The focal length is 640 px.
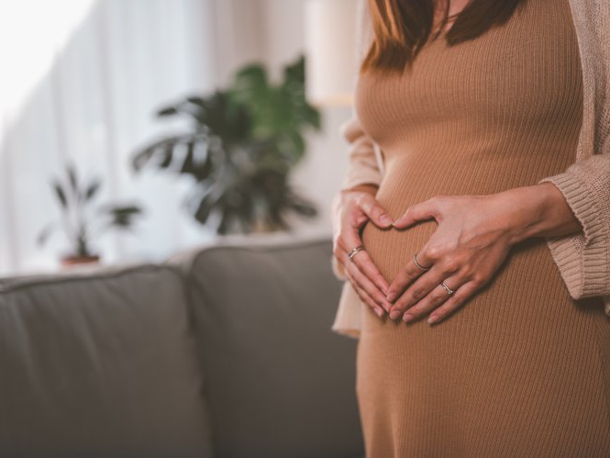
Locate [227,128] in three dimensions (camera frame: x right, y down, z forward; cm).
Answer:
(-35, -45, 288)

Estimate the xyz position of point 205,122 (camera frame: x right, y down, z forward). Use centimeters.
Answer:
(-45, -48, 287)

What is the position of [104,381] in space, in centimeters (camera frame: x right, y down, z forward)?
(-36, 27, 113)

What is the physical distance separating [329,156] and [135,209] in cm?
130

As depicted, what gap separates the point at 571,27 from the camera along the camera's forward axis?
0.79 metres

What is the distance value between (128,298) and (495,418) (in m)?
0.76

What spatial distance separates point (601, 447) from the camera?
2.33 ft

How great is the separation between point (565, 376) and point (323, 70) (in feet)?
5.92

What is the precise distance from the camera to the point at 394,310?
0.80 metres

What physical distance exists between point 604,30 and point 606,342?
38cm

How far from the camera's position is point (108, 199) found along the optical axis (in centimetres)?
323

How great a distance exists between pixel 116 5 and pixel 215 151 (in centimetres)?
99

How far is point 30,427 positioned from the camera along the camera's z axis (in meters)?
1.03

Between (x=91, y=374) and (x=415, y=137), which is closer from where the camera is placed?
(x=415, y=137)

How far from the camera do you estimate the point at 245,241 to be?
4.82ft

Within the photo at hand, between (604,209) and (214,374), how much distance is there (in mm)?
822

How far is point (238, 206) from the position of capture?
295cm

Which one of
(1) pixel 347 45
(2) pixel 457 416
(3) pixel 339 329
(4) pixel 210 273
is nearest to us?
(2) pixel 457 416

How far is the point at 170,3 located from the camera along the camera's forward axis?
3.46m

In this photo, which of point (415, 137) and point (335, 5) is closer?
point (415, 137)

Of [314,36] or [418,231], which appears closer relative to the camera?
[418,231]

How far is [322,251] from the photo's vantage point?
1.51 metres

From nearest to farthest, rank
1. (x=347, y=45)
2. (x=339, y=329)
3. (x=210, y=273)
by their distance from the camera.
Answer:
(x=339, y=329), (x=210, y=273), (x=347, y=45)
